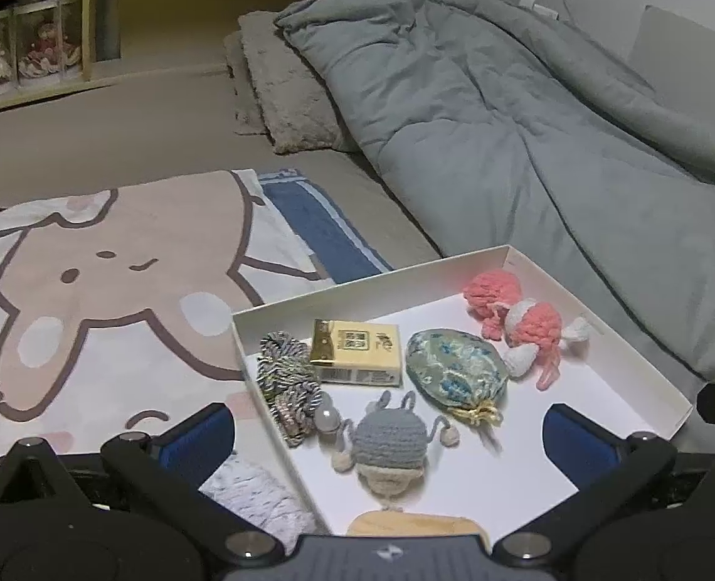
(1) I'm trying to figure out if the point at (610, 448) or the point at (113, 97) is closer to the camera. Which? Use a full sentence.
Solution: Of the point at (610, 448) and the point at (113, 97), the one in front from the camera's view is the point at (610, 448).
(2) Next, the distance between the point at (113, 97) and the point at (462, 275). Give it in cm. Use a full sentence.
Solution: The 3D distance between the point at (113, 97) and the point at (462, 275) comes to 83.3 cm.
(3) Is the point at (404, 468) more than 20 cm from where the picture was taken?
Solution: yes
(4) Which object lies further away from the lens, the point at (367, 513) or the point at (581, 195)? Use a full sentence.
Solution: Of the pair the point at (367, 513) and the point at (581, 195), the one farther out is the point at (581, 195).
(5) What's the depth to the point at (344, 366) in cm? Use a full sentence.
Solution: The image puts the point at (344, 366) at a depth of 36.9 cm.
